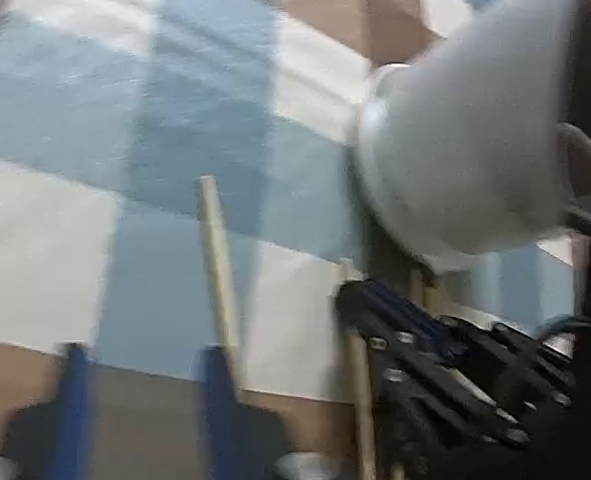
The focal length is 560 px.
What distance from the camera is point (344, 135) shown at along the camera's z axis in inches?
11.04

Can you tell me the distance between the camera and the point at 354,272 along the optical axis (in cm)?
26.4

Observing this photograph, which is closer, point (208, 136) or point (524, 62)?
point (524, 62)

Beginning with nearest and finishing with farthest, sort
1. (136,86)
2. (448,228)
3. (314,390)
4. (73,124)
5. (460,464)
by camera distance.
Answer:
(460,464) → (73,124) → (136,86) → (314,390) → (448,228)

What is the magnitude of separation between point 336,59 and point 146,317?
0.574 ft

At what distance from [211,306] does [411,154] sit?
116 millimetres

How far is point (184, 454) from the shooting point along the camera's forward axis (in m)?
0.193

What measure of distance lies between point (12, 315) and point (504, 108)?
0.199m

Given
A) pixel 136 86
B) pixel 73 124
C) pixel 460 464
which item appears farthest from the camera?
pixel 136 86

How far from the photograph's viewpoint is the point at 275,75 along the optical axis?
259 mm

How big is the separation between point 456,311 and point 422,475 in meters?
0.154

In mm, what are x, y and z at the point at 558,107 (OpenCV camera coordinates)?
(102, -47, 192)

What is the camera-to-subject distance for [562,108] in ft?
0.630

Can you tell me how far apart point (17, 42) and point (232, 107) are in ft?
0.313

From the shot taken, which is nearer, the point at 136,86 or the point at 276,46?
the point at 136,86

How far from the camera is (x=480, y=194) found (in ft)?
0.781

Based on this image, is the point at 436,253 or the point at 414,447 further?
the point at 436,253

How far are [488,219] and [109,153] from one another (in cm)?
16.7

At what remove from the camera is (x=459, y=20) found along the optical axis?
0.399 m

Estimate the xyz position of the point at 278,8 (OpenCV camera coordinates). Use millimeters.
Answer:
(-4, -118, 273)

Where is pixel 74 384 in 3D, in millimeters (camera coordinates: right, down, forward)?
(-41, 28, 97)

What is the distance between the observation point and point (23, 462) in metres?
0.078

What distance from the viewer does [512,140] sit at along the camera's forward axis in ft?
0.701
